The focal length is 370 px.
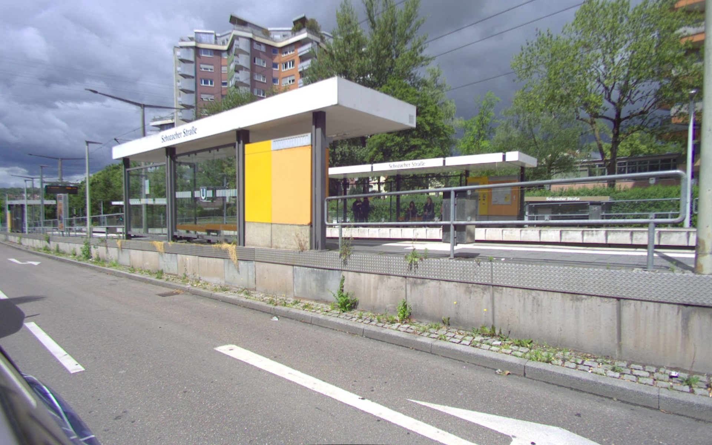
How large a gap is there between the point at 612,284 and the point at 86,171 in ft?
60.6

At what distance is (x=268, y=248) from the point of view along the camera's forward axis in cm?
713

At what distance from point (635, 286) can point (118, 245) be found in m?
14.0

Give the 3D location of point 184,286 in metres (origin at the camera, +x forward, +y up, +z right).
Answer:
(8.40, -1.43, -3.76)

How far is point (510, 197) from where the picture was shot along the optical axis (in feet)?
47.8

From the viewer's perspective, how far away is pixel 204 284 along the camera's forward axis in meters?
8.47

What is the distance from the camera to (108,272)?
11.7m

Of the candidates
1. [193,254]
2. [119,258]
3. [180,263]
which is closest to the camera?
[193,254]

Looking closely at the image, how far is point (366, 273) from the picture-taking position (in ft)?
18.0

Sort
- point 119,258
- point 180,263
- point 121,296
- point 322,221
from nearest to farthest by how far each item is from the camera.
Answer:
point 322,221, point 121,296, point 180,263, point 119,258

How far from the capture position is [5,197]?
123 feet

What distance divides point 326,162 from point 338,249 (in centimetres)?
153

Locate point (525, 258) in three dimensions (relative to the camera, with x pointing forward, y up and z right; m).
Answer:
(4.45, -0.43, 2.10)

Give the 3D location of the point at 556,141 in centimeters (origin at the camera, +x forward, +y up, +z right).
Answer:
(3353, 706, 1871)

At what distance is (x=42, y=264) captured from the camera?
15051 mm

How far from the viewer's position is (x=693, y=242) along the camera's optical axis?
31.7 ft

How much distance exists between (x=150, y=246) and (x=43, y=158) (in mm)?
46780

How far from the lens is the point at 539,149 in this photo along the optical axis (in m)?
33.9

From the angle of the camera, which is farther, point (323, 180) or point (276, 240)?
point (276, 240)

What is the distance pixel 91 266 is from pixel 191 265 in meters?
6.53

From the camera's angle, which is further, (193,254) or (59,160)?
(59,160)

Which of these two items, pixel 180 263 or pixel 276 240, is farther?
pixel 180 263

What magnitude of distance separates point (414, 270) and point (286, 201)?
2.93 m
